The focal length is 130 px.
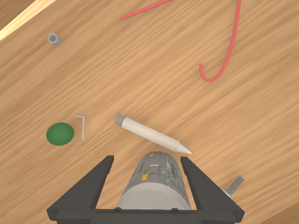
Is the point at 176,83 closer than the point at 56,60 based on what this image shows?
Yes

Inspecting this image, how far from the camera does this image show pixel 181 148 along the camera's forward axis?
20.5 centimetres

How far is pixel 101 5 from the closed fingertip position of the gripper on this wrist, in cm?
28.0

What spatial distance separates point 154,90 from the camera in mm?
227

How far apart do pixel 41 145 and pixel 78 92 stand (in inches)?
4.98

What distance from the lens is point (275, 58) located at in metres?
0.20

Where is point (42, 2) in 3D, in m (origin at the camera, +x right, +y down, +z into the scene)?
(-0.209, -0.215, 0.254)

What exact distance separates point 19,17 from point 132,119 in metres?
0.31

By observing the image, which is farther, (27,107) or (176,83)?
(27,107)

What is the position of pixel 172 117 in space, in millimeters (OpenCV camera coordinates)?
(40, 10, 222)

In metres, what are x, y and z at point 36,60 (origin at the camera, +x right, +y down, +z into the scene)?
(-0.221, -0.101, 0.254)

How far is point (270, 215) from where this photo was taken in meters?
0.20

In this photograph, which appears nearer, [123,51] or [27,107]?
[123,51]

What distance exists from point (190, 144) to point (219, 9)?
0.759 ft

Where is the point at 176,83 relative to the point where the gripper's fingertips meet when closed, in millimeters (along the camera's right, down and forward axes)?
(48, -98, 82)

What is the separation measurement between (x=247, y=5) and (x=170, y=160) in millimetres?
278

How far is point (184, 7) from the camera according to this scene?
0.22 metres

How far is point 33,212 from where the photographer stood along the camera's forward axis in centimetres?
25.0

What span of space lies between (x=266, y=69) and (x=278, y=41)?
1.85 inches

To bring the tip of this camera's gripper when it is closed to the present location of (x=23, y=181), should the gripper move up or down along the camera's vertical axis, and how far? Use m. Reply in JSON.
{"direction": "down", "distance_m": 0.086}

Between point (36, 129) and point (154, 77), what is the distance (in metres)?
0.25

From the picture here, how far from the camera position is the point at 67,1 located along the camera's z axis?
0.25m

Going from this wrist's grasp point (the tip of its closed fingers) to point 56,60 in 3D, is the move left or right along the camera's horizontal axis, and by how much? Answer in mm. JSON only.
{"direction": "left", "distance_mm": 177}

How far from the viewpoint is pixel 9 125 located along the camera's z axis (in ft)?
0.85

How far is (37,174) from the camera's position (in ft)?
0.82
